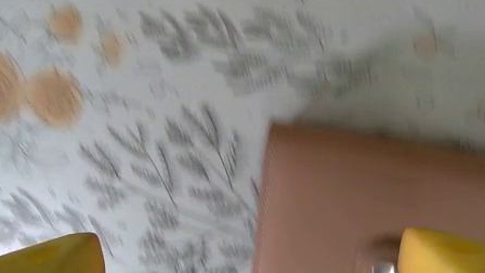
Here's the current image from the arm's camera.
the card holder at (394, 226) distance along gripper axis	2.1 in.
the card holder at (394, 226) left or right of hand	Right.
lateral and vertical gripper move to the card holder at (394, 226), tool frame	2.2 in to the right; 1.7 in down.
